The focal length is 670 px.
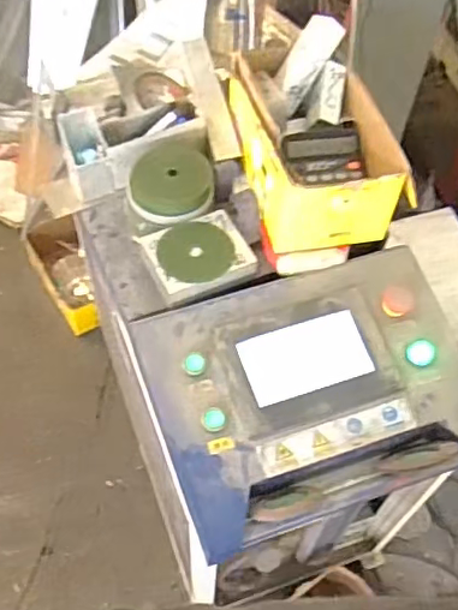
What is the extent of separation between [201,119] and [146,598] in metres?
0.925

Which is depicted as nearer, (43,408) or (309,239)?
(309,239)

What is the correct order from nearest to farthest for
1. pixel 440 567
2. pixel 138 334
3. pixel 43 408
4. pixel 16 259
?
pixel 138 334
pixel 440 567
pixel 43 408
pixel 16 259

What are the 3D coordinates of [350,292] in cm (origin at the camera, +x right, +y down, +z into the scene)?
(15.3, -1.5, 85.7)

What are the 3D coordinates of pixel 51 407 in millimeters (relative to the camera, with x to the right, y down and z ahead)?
(-402, 232, 1495)

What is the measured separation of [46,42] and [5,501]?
4.219ft

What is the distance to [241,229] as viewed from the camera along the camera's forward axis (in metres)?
0.899

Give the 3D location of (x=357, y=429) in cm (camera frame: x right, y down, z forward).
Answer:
(15.4, 14.9, 79.8)

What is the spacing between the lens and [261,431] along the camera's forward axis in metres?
0.788

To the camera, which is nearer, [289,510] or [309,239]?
[289,510]

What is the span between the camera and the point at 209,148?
0.966 metres

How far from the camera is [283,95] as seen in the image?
952 mm

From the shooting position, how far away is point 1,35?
1.930 m

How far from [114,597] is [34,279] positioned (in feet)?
2.590

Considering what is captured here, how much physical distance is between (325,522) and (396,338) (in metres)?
0.456

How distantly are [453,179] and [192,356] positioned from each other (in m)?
1.162

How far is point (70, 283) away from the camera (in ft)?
5.212

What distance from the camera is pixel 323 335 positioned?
83.5cm

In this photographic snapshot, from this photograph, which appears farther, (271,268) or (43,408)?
(43,408)

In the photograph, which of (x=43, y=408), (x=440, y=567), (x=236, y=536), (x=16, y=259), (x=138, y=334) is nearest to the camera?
(x=236, y=536)

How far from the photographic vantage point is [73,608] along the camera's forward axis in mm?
1277

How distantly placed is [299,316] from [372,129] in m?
0.270

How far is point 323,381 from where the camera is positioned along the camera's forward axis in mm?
813
